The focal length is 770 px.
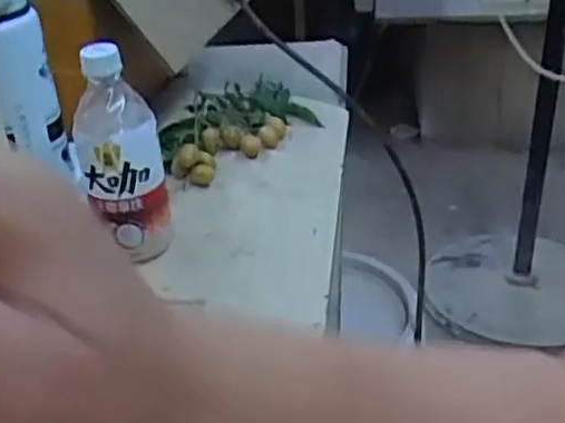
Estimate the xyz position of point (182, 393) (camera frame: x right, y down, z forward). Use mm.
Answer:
(-23, 42, 178)

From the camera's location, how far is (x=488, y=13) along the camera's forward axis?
221.1cm

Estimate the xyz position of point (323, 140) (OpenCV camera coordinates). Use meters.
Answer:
(0.045, -0.077, 0.845)

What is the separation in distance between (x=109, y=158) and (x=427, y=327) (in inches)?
43.56

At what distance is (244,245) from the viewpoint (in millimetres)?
695

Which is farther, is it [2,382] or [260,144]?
[260,144]

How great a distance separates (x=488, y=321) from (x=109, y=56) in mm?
1198

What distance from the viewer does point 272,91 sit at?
2.971ft

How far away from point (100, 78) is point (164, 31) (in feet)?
1.37

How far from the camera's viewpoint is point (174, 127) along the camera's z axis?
0.84 meters

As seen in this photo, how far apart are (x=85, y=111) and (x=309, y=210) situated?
224 millimetres

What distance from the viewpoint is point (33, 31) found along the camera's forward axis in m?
0.66

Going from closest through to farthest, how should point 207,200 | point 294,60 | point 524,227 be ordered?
point 207,200
point 294,60
point 524,227

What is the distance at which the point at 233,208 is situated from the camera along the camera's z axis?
73.6 cm

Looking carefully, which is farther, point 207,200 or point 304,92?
point 304,92

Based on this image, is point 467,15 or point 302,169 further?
point 467,15

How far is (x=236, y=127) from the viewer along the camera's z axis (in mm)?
839

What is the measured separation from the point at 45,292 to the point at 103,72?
1.607ft

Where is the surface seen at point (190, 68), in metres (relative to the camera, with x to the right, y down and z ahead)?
(-0.124, -0.192, 1.030)

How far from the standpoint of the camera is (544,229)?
172.1 centimetres

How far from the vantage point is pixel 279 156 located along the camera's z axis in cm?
81.5

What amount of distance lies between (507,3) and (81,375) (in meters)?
2.31

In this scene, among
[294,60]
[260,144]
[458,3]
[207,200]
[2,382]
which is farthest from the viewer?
[458,3]
